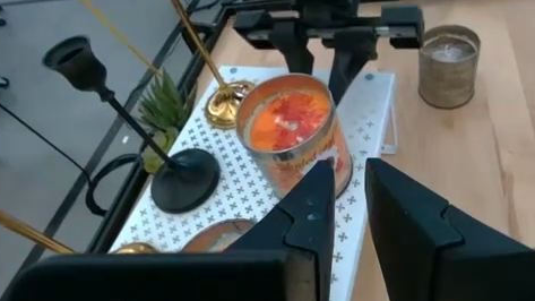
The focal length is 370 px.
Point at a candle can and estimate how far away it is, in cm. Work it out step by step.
Pixel: (287, 120)
Edges: (251, 154), (339, 126)
Apparent span = √((339 - 251)² + (154 - 126)²) = 92 px
Actual span ≈ 6.5 cm
Depth = focal length · actual span / apparent span = 370 · 6.5 / 92 = 26.1 cm
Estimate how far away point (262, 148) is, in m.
0.265
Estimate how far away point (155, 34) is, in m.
2.453
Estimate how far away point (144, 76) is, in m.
2.187
